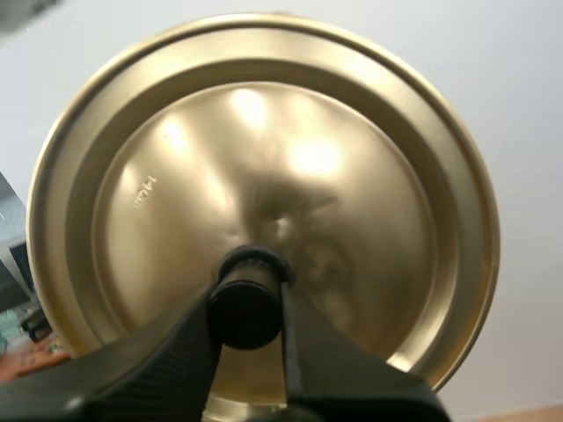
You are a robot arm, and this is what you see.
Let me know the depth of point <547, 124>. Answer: Its depth is about 38.2cm.
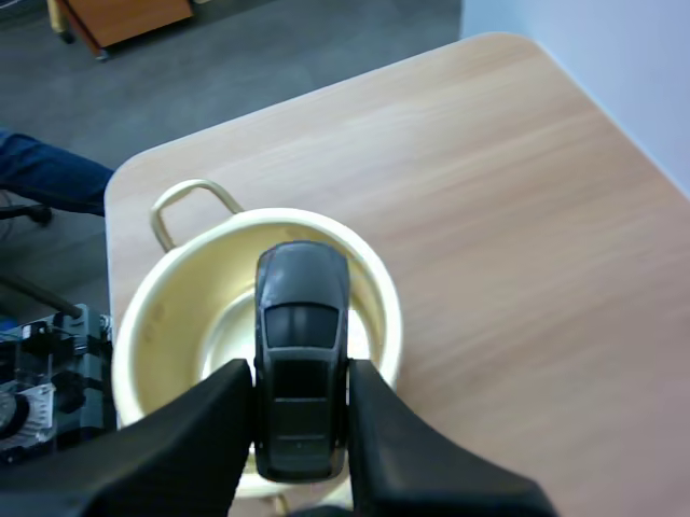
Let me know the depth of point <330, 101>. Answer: Its depth is about 42.0cm.
